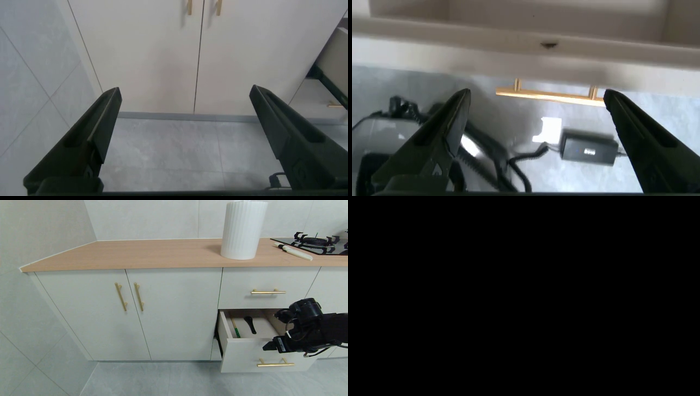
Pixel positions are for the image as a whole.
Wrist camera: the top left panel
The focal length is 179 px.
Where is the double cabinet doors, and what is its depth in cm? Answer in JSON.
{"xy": [195, 54], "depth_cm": 62.9}
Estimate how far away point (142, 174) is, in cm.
78.2
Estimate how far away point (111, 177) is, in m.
0.774
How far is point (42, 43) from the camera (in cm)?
48.6
